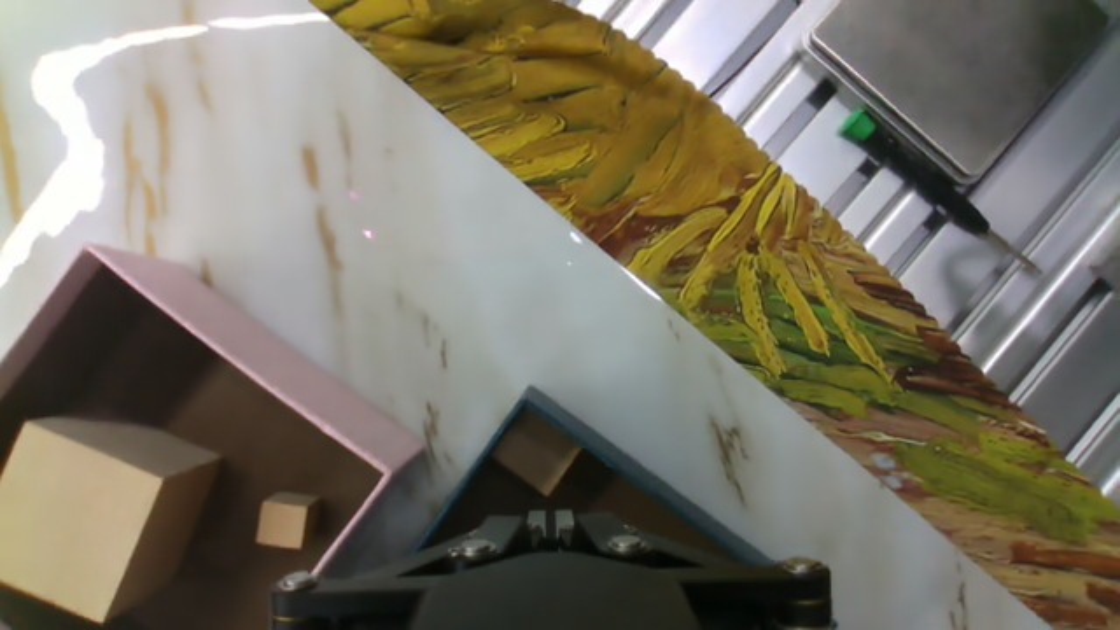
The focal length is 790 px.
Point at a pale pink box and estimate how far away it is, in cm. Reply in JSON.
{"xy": [137, 350], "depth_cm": 36.4}
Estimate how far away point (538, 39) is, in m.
0.365
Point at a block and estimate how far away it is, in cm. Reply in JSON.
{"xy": [289, 510], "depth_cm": 34.3}
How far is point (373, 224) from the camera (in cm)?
36.8
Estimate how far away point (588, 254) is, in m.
0.368
